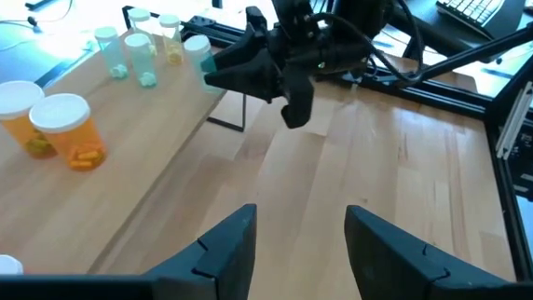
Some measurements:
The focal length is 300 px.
Cam view up-or-down from the gripper's centerline for the tiny bottle @ column 105, row 34: Up
wrist image vertical delta from the tool axis to the white cap @ column 9, row 99: 1in up
the white cap @ column 9, row 99 distance along gripper axis: 7in
